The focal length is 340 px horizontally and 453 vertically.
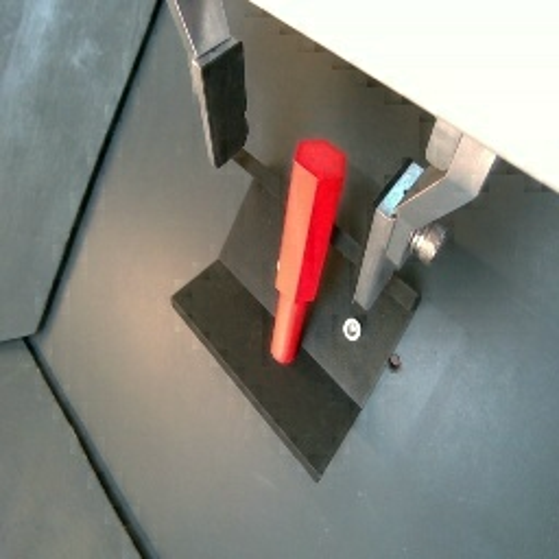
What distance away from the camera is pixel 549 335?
0.162 metres

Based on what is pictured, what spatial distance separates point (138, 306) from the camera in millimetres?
279

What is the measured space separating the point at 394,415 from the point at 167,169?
0.213 meters

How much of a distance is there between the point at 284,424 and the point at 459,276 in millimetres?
110

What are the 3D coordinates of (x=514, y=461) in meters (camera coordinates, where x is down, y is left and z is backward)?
(0.067, -0.118, -0.166)

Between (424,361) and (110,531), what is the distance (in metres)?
0.252

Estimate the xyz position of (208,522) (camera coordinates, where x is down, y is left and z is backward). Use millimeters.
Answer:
(130, 46, -240)

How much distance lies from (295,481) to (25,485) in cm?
22.5

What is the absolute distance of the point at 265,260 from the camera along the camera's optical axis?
0.222 meters

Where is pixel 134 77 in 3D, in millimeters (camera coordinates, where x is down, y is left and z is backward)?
(-131, 121, -293)

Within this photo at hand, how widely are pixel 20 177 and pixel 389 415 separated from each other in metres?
0.323

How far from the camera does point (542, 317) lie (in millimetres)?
164

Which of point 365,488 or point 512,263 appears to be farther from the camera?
point 365,488

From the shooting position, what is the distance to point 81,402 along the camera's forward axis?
0.998 feet

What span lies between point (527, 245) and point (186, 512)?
250 mm

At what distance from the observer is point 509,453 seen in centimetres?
16.7

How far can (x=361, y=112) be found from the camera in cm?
20.6

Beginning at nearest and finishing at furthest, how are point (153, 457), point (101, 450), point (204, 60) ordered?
1. point (204, 60)
2. point (153, 457)
3. point (101, 450)

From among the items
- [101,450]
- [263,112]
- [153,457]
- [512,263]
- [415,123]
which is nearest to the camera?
[512,263]

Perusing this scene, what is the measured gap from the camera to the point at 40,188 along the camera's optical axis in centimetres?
29.5

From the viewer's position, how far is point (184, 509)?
250 mm

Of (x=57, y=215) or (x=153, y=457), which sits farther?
(x=57, y=215)

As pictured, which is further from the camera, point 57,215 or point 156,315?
point 57,215
